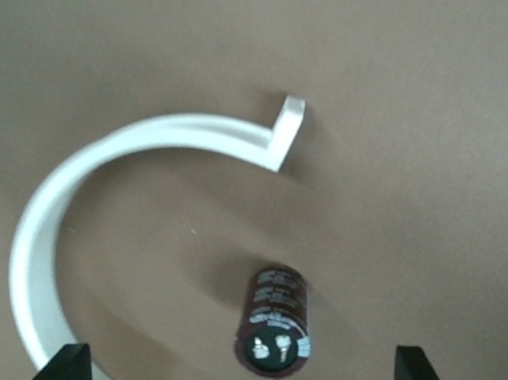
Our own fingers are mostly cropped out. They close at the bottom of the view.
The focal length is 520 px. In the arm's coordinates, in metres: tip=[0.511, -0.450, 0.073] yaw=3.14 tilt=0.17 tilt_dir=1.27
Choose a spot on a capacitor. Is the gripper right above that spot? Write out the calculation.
Capacitor: pixel (274, 319)
Spot straight below the gripper: (252, 324)
Gap right in the image ≈ 0.008 m
Gap up in the image ≈ 0.001 m
Image right, in the arm's axes = (cos(yaw), sin(yaw)) = (cos(3.14), sin(3.14)) = (-1.000, 0.002)
Image up, in the arm's axes = (-sin(yaw), cos(yaw)) = (-0.002, -1.000)
Move = gap right × image right + gap up × image up = 0.008 × (-1.000, 0.002) + 0.001 × (-0.002, -1.000) = (-0.008, -0.001) m
New position = tip + move = (0.511, -0.450) + (-0.008, -0.001) = (0.503, -0.451) m
Length of the move = √((-0.008)² + (-0.001)²) = 0.008 m
Lined up (within 0.02 m)? 0.008 < 0.02, so yes
